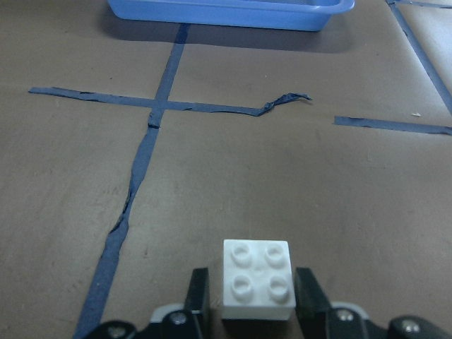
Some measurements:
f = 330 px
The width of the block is 3.1 cm.
